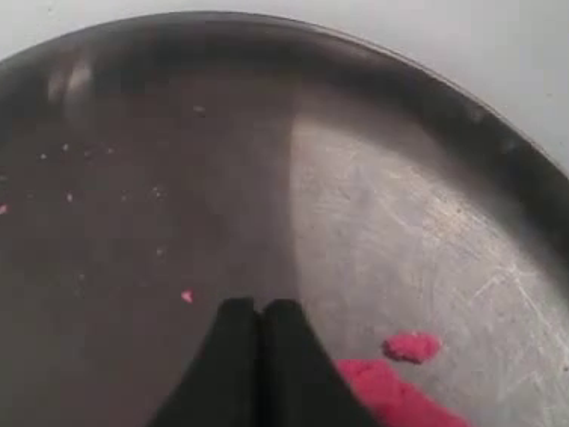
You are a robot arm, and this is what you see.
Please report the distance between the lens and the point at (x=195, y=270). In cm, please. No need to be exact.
The camera is 19 cm from the point at (x=195, y=270).
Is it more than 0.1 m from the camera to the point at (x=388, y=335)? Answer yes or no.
Yes.
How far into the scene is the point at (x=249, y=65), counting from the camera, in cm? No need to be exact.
About 21 cm from the camera.
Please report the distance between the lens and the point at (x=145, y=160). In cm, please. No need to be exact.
Depth: 19 cm.
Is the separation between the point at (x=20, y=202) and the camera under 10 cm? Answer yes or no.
No.
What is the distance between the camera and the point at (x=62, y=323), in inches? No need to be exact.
Somewhere near 7 in.
